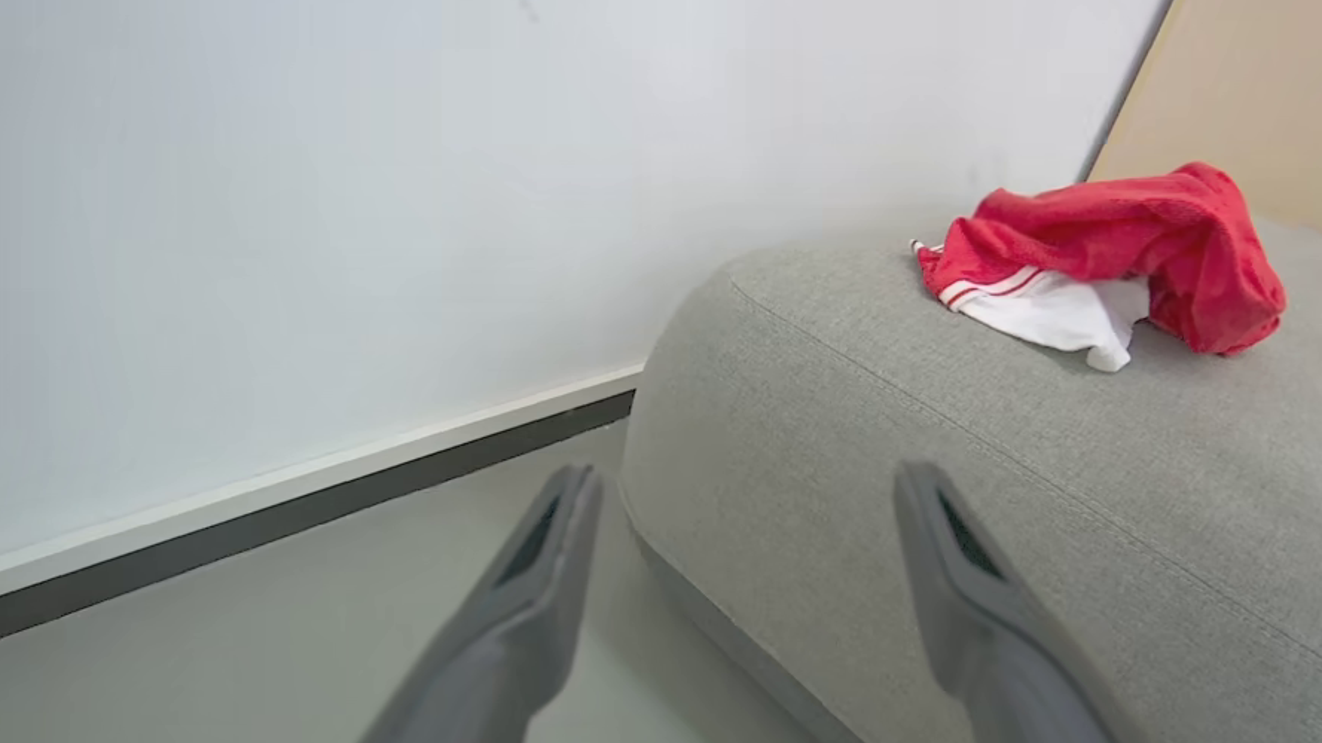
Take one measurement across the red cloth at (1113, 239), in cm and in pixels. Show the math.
Real span ≈ 19.5 cm
Edges: (976, 212), (1275, 272)
Span in the image = √((1275 − 976)² + (272 − 212)²) = 305 px
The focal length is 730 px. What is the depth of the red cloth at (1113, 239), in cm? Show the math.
Depth = focal length × real span ÷ span in the image = 730 × 19.5 ÷ 305 = 46.7 cm
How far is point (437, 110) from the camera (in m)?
0.542
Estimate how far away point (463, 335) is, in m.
0.668
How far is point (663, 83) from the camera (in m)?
0.676
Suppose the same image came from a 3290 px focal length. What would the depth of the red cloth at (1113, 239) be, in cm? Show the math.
Depth = focal length × real span ÷ span in the image = 3290 × 19.5 ÷ 305 = 210.3 cm
